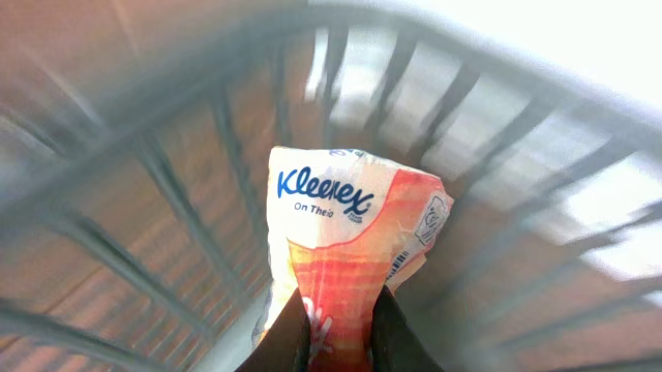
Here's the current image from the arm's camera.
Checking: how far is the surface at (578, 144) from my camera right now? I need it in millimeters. The depth is 169 mm.
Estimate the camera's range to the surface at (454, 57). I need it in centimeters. The surface at (454, 57) sits about 19.1 cm away.
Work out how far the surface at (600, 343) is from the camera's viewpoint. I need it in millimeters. It's about 199 mm away.
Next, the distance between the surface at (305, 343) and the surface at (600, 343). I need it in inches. 8.6 in or so.
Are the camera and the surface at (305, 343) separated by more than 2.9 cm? Yep
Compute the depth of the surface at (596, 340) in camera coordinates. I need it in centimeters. Maybe 20.1 cm.
